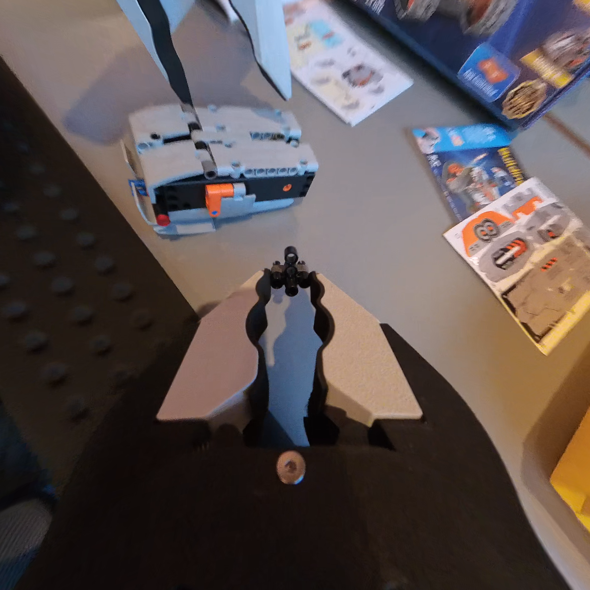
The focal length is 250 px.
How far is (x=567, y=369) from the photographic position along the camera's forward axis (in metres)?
0.209

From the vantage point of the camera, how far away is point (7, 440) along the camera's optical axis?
22.6 cm

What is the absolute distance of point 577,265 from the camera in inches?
9.81

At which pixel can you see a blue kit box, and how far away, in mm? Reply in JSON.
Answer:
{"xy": [510, 48], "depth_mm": 250}

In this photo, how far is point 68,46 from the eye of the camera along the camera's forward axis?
0.752ft

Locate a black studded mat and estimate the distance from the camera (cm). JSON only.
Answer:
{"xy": [64, 255], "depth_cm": 15.0}

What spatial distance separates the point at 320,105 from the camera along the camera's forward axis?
26.3 cm

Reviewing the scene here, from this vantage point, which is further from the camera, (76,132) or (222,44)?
(222,44)

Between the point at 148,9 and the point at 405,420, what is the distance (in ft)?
0.817

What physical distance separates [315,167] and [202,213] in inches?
3.41

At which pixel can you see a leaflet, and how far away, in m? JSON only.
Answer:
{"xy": [469, 163], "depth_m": 0.269}

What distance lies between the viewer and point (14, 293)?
0.139 meters

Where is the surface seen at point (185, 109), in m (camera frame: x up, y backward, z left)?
(0.118, -0.158, 0.070)

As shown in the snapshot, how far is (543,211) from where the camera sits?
0.872ft

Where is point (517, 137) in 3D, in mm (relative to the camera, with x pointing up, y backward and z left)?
(194, -305, -274)

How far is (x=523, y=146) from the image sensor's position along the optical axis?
0.301 m

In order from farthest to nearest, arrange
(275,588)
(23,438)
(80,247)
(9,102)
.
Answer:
(9,102), (80,247), (23,438), (275,588)

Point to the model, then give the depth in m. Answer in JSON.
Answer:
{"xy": [220, 169], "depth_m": 0.149}

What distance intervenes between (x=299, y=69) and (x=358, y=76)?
7.1cm

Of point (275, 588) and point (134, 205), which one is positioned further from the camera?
point (134, 205)

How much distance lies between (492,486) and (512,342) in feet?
0.699

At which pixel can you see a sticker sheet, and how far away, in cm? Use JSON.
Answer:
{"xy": [523, 255], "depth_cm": 24.0}
